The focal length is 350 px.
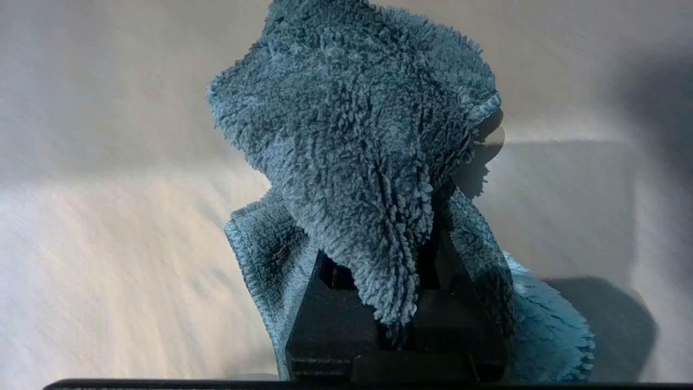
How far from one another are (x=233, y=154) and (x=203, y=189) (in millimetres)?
21

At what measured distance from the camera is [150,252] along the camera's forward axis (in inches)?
6.35

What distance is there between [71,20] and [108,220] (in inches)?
4.20

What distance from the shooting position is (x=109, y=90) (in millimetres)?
173

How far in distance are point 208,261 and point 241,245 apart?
0.050 meters

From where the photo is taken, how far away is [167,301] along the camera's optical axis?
0.160 metres

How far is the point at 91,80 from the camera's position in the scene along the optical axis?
176 mm

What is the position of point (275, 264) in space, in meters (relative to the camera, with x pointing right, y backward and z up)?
(-0.024, -0.118, -0.022)

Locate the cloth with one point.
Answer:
(357, 162)

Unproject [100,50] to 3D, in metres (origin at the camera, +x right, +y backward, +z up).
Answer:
(-0.124, -0.176, 0.074)

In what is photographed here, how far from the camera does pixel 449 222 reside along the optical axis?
0.116 metres

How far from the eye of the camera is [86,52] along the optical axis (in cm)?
17.8

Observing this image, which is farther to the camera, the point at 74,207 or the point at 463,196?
the point at 74,207

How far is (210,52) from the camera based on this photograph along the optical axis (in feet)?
0.535

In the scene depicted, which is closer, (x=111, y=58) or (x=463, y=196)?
(x=463, y=196)

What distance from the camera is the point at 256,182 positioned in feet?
0.512

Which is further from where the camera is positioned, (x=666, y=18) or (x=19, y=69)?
(x=19, y=69)

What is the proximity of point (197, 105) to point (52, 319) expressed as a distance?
0.400ft
